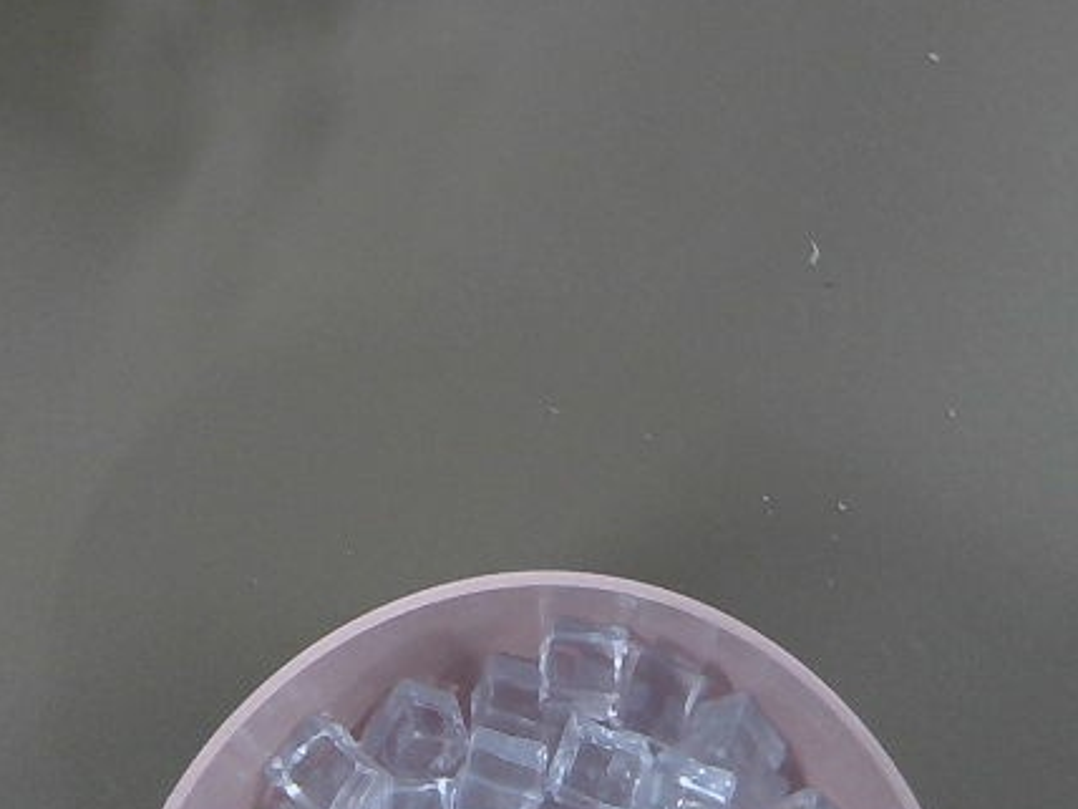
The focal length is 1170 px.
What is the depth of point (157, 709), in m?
0.364
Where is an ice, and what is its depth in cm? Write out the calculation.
Position in the image: (414, 734)
Edge pixels: (371, 717), (464, 748)
Apparent span = √((464 − 371)² + (748 − 717)²) = 98 px
Real span ≈ 2.8 cm
Distance = focal length × real span / apparent span = 1170 × 2.8 / 98 = 33.4 cm
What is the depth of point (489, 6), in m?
0.416
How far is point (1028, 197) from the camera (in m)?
0.409
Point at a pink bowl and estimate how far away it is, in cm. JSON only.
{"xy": [431, 633], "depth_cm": 31.4}
